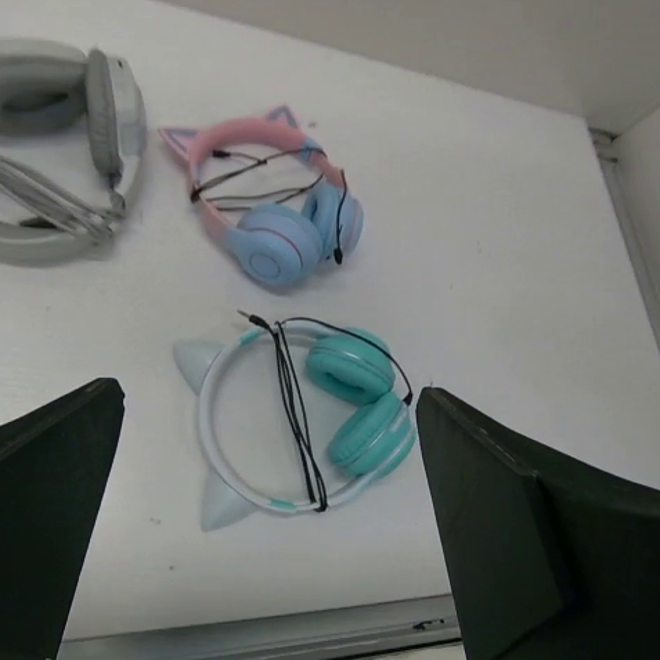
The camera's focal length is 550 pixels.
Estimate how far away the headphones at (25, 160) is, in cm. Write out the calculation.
True size ≈ 19.5 cm
Opposite edges: (25, 39), (25, 262)
Size in the image = 262 − 39 = 223 px
Depth = focal length × true size ÷ size in the image = 550 × 19.5 ÷ 223 = 48.1 cm
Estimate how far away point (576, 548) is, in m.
0.067
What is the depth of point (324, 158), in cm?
62.8
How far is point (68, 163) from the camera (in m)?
0.543
